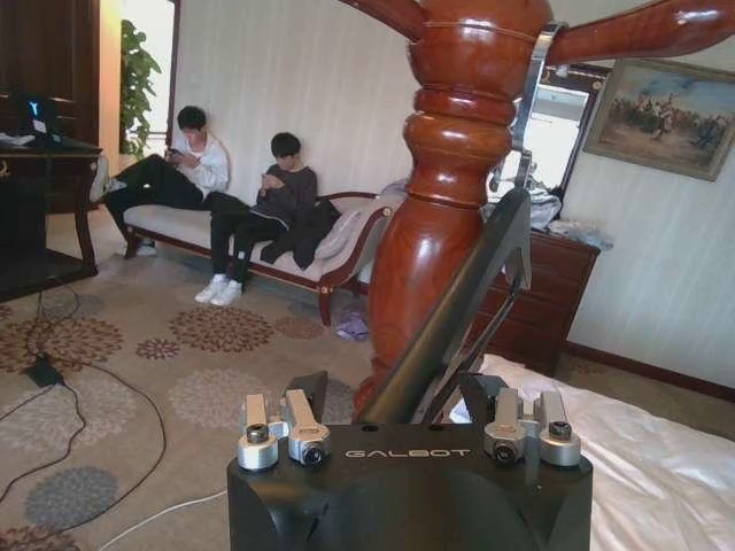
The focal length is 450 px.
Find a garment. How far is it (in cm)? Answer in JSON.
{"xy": [284, 203], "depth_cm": 325.4}
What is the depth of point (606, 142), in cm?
293.0
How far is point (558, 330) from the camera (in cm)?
287.5
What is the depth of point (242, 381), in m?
2.202
